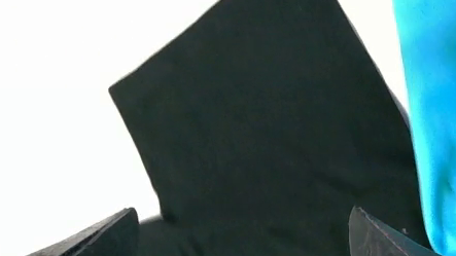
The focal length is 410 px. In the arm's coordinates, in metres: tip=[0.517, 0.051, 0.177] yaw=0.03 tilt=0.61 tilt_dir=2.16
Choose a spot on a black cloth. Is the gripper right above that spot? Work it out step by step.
Black cloth: pixel (267, 126)
Where the gripper would land: (327, 120)
Error right in the image ~ -0.045 m
Error up in the image ~ -0.009 m
Image right, in the arm's axes = (cos(yaw), sin(yaw)) = (cos(0.03), sin(0.03)) = (1.000, 0.030)
Image up, in the arm's axes = (-sin(yaw), cos(yaw)) = (-0.030, 1.000)
Move = error right * image right + error up * image up = -0.045 * (1.000, 0.030) + (-0.009) * (-0.030, 1.000) = (-0.045, -0.010) m
Goal = tip + move = (0.517, 0.051) + (-0.045, -0.010) = (0.472, 0.041) m
Length of the move = sqrt((-0.045)**2 + (-0.010)**2) = 0.046 m
Lined up (within 0.02 m)? 0.046 >= 0.02, so no
